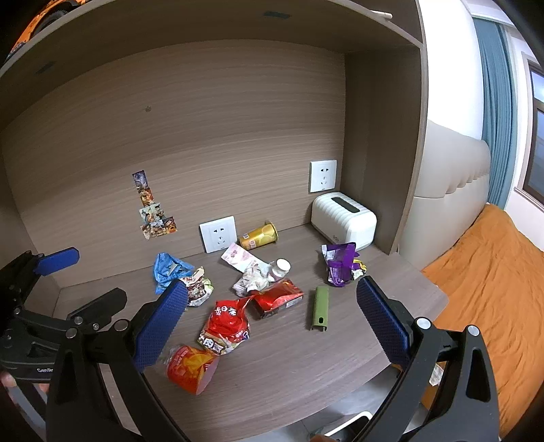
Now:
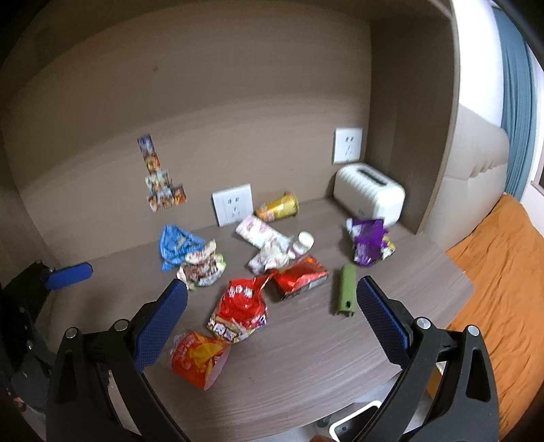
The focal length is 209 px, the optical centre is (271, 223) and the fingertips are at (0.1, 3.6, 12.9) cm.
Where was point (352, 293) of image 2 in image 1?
[325, 311]
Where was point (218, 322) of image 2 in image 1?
[207, 337]
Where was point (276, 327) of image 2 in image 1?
[258, 341]
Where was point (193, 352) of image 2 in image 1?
[187, 361]
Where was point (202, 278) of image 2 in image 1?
[192, 300]
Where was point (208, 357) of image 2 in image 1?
[200, 364]
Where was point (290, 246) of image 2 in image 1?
[270, 271]
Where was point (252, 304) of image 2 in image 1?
[236, 321]
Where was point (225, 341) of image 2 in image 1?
[213, 353]
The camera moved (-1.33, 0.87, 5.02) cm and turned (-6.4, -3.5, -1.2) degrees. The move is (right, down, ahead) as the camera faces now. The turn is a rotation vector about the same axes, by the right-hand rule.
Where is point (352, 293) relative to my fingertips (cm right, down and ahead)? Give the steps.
Match in image 1: (325, 311)
Lens distortion: too large to triangulate
Depth ~ 28.9 cm
Right of the camera ~ 12.4 cm
Down from the camera ~ 10.8 cm
From the fingertips = (right, down, depth) - fingertips = (12.4, 10.8, 28.9) - (0.1, 3.6, 12.9) = (12.3, 7.2, 16.0) cm
Would closing now pinch that exact spot? no
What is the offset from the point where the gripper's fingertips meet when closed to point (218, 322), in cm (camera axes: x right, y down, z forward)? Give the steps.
Match in image 1: (207, 337)
Lens distortion: too large to triangulate
Depth ~ 26.2 cm
Right of the camera ~ -7.4 cm
Down from the camera ~ 13.8 cm
From the fingertips = (right, down, depth) - fingertips = (-7.4, 13.8, 26.2) - (0.1, 3.6, 12.9) = (-7.5, 10.2, 13.3) cm
Would closing now pinch that exact spot? no
